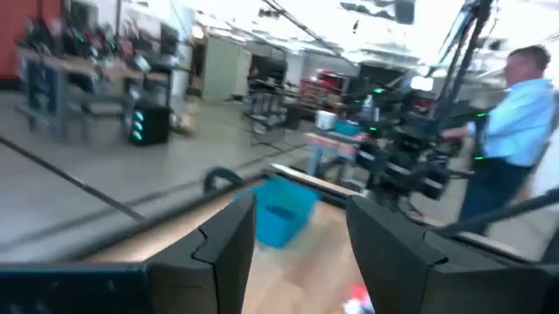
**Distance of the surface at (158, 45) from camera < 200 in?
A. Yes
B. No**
A.

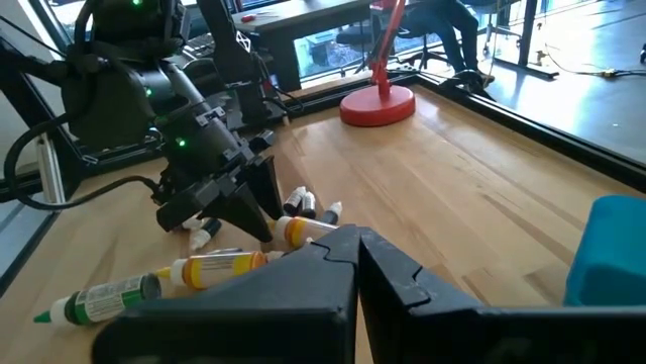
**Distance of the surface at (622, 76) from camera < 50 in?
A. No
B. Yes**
A.

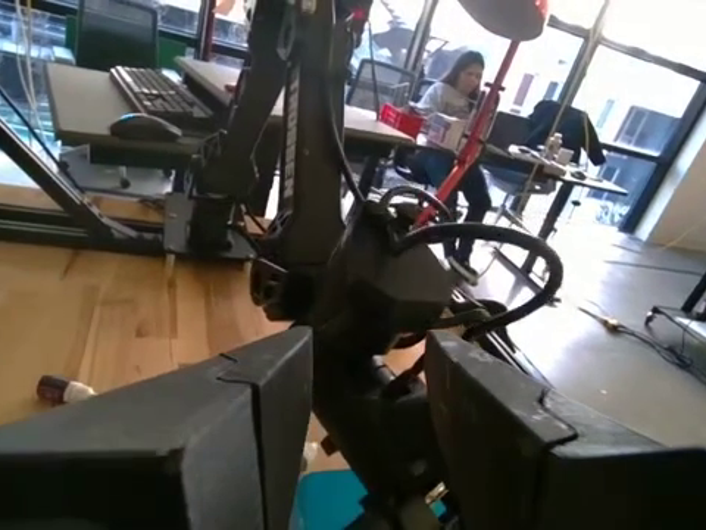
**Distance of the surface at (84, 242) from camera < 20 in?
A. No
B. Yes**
A.

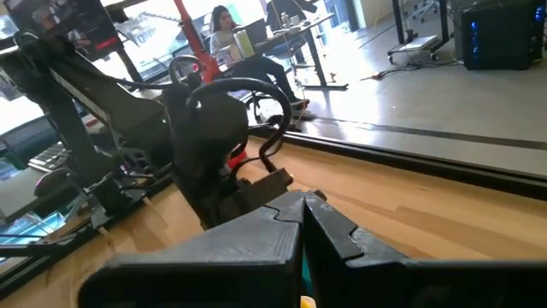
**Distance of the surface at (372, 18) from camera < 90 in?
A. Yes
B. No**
B.

